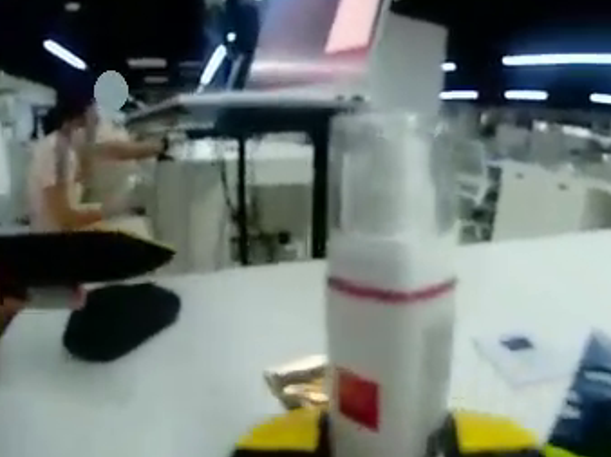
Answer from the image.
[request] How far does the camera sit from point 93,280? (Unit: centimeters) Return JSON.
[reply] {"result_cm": 19.3}
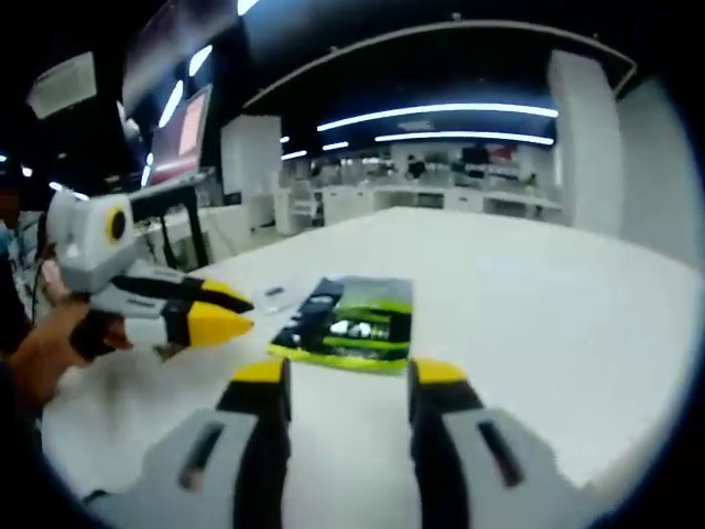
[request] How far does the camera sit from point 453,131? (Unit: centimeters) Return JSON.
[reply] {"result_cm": 398.7}
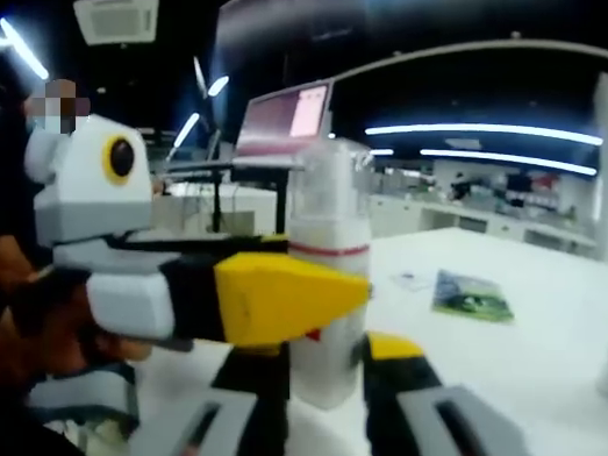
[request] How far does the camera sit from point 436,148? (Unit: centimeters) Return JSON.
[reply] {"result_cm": 454.6}
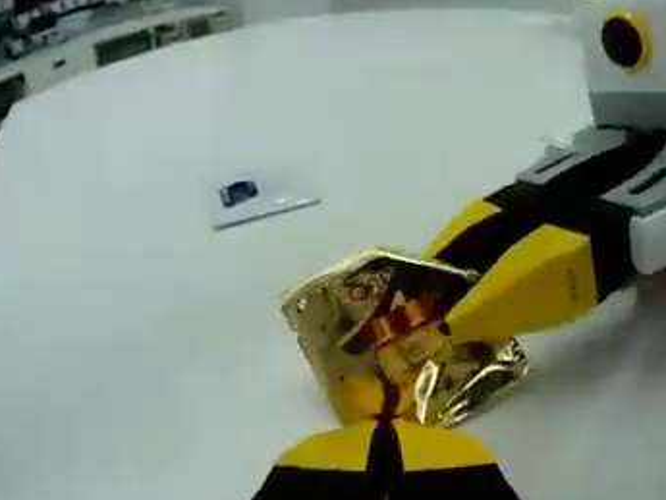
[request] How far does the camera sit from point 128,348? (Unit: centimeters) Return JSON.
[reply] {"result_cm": 15.4}
